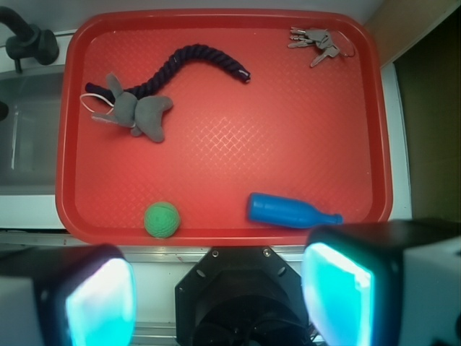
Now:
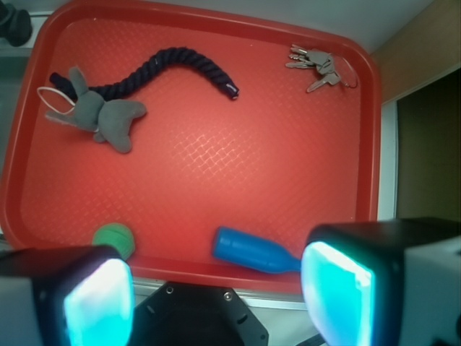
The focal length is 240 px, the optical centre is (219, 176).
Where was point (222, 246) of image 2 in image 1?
[256, 209]
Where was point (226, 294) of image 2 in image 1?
[265, 251]
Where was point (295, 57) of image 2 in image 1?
[296, 37]
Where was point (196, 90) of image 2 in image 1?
[212, 80]
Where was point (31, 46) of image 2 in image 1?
[61, 63]
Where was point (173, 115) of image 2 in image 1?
[196, 104]
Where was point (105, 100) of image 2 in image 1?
[138, 99]
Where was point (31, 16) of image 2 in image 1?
[56, 36]
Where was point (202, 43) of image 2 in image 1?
[211, 38]
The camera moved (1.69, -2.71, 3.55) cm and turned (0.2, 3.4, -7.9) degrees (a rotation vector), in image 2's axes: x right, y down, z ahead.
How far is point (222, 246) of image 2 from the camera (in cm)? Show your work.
Match in image 1: (256, 209)
Lens distortion: small
Corrected for the turn = (256, 209) rotated by (-0.2, -3.4, 7.9) degrees = (237, 213)
Parallax in y = 213 − 246 = -33 px
Pixels from centre = 213 − 176 = 37 px
Depth = (focal length × move down − pixels from centre × move ahead) ÷ parallax = (240 × (-2.71) − 37 × 3.55) ÷ (-33) = (-650.4 − 131.35) ÷ (-33) = -781.75 ÷ (-33) = 23.7 cm
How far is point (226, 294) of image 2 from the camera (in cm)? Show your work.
Match in image 1: (265, 251)
Lens distortion: small
Corrected for the turn = (265, 251) rotated by (-0.2, -3.4, 7.9) degrees = (240, 256)
Parallax in y = 256 − 294 = -38 px
Pixels from centre = 256 − 176 = 80 px
Depth = (focal length × move down − pixels from centre × move ahead) ÷ parallax = (240 × (-2.71) − 80 × 3.55) ÷ (-38) = (-650.4 − 284) ÷ (-38) = -934.4 ÷ (-38) = 24.6 cm
